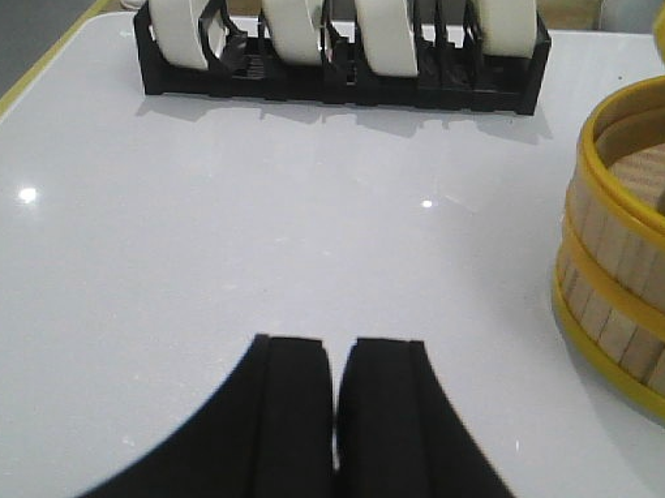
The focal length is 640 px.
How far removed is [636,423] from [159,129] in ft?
1.548

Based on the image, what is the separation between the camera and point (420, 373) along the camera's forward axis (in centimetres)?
10.7

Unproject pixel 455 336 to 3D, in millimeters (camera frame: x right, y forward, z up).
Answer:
(82, 425, -58)

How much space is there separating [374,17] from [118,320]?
14.55 inches

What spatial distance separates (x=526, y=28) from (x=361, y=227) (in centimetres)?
27.0

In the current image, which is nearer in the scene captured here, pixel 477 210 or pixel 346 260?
pixel 346 260

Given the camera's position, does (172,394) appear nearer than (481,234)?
Yes

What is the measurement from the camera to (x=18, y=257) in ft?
1.549

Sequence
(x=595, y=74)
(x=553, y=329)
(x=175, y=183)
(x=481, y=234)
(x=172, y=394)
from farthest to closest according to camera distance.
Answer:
(x=595, y=74)
(x=175, y=183)
(x=481, y=234)
(x=553, y=329)
(x=172, y=394)

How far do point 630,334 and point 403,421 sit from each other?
32.2cm

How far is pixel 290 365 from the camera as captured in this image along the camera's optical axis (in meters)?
0.107

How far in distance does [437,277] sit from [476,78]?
277mm

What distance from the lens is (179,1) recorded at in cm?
61.5

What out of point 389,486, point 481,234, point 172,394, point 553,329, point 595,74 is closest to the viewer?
point 389,486

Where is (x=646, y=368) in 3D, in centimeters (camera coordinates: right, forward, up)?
(18.1, 37.1, -6.9)

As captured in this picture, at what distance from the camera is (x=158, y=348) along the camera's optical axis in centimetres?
41.1

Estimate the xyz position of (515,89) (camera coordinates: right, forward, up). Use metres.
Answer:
(0.186, 0.647, 0.162)

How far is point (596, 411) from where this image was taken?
383mm

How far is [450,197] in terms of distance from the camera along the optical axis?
54.5cm

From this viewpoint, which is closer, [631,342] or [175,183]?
[631,342]

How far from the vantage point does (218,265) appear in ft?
1.550

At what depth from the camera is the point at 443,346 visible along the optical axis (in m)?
0.418
